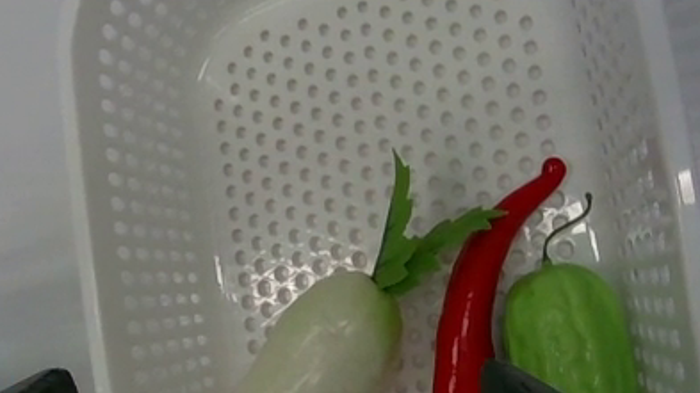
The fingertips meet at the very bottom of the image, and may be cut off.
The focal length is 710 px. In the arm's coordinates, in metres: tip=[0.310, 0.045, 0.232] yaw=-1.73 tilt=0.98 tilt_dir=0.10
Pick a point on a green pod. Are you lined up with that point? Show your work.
Green pod: at (567, 322)
Going straight down, the gripper lands at: (431, 355)
Error right in the image ≈ 0.058 m
Error up in the image ≈ 0.013 m
Image right, in the arm's axes = (cos(yaw), sin(yaw)) = (cos(-1.73), sin(-1.73)) = (-0.159, -0.987)
Image up, in the arm's axes = (-sin(yaw), cos(yaw)) = (0.987, -0.159)
Move = error right × image right + error up × image up = 0.058 × (-0.159, -0.987) + 0.013 × (0.987, -0.159) = (0.004, -0.059) m
Goal = tip + move = (0.310, 0.045) + (0.004, -0.059) = (0.314, -0.014) m
Distance to move = √(0.004² + (-0.059)²) = 0.059 m
Lined up (within 0.02 m)? 0.059 ≥ 0.02, so no
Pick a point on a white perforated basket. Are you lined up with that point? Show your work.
White perforated basket: at (282, 24)
Going straight down, the gripper lands at: (431, 355)
Error right in the image ≈ -0.075 m
Error up in the image ≈ 0.169 m
Image right, in the arm's axes = (cos(yaw), sin(yaw)) = (cos(-1.73), sin(-1.73)) = (-0.159, -0.987)
Image up, in the arm's axes = (-sin(yaw), cos(yaw)) = (0.987, -0.159)
Move = error right × image right + error up × image up = -0.075 × (-0.159, -0.987) + 0.169 × (0.987, -0.159) = (0.179, 0.047) m
Goal = tip + move = (0.310, 0.045) + (0.179, 0.047) = (0.489, 0.092) m
Distance to move = √(0.179² + 0.047²) = 0.185 m
Lined up (within 0.02 m)? 0.185 ≥ 0.02, so no
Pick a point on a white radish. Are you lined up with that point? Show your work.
White radish: at (309, 392)
Going straight down, the gripper lands at: (431, 355)
Error right in the image ≈ -0.048 m
Error up in the image ≈ -0.015 m
Image right, in the arm's axes = (cos(yaw), sin(yaw)) = (cos(-1.73), sin(-1.73)) = (-0.159, -0.987)
Image up, in the arm's axes = (-sin(yaw), cos(yaw)) = (0.987, -0.159)
Move = error right × image right + error up × image up = -0.048 × (-0.159, -0.987) + (-0.015) × (0.987, -0.159) = (-0.007, 0.050) m
Goal = tip + move = (0.310, 0.045) + (-0.007, 0.050) = (0.303, 0.095) m
Distance to move = √((-0.007)² + 0.050²) = 0.050 m
Lined up (within 0.02 m)? 0.050 ≥ 0.02, so no
